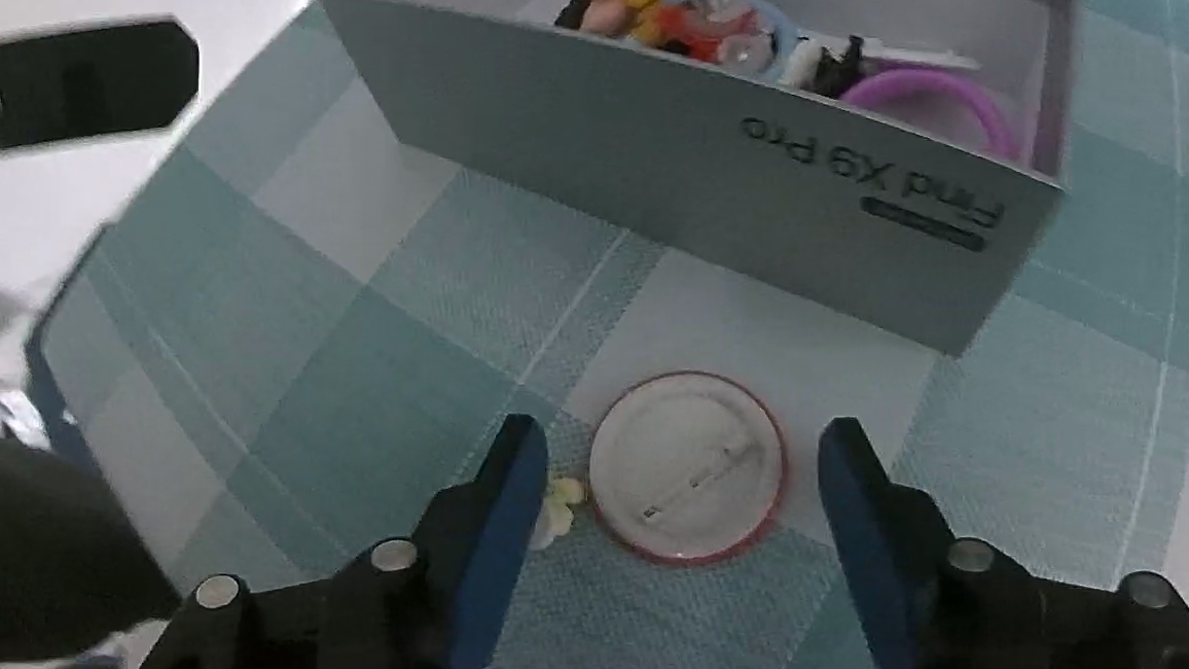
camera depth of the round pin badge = 12.9cm
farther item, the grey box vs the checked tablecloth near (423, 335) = The checked tablecloth
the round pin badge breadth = 4.2cm
